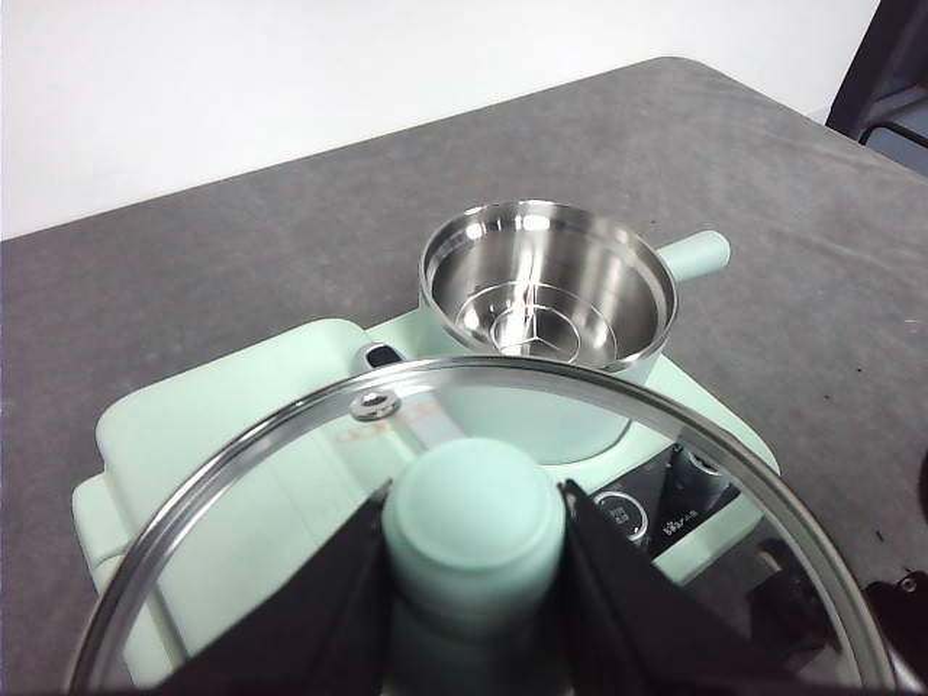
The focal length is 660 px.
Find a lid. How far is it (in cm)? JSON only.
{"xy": [237, 540], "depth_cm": 32.3}
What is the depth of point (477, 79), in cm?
80.6
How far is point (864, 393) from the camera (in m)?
0.551
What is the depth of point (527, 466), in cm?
11.0
